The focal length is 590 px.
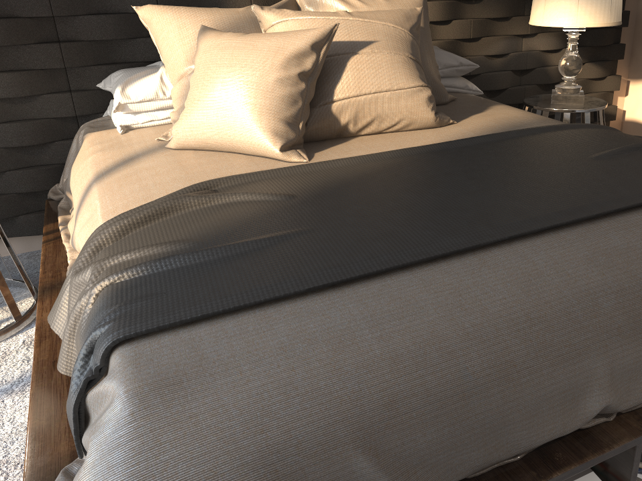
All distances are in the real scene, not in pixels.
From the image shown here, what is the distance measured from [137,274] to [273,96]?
0.78 metres

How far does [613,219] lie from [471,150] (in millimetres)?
527

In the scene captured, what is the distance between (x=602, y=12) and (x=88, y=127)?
2.38 metres

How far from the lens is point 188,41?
212cm

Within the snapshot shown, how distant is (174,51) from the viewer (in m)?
2.14

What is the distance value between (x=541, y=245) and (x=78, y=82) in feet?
7.08

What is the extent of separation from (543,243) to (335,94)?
3.11ft

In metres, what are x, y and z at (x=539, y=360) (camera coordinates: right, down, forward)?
(0.39, 0.22, 1.03)

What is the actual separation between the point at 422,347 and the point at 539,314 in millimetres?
245

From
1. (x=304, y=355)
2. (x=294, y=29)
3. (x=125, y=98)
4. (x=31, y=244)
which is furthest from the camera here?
(x=31, y=244)

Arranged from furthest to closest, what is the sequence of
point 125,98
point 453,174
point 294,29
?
1. point 125,98
2. point 294,29
3. point 453,174

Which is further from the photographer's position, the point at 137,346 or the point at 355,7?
the point at 355,7

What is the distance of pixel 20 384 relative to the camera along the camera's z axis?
193 cm

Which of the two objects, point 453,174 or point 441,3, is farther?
point 441,3

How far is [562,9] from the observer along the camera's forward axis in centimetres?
273

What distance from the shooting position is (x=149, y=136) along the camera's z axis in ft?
7.22

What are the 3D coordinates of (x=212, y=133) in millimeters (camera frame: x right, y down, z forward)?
(-327, -325, 1845)

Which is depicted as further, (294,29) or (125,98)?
(125,98)

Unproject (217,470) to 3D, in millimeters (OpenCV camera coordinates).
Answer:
(-148, 331, 880)

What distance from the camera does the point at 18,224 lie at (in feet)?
9.00

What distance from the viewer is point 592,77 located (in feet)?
11.7

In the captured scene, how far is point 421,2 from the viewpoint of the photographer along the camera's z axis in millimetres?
2416

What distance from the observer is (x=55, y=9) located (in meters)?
2.47
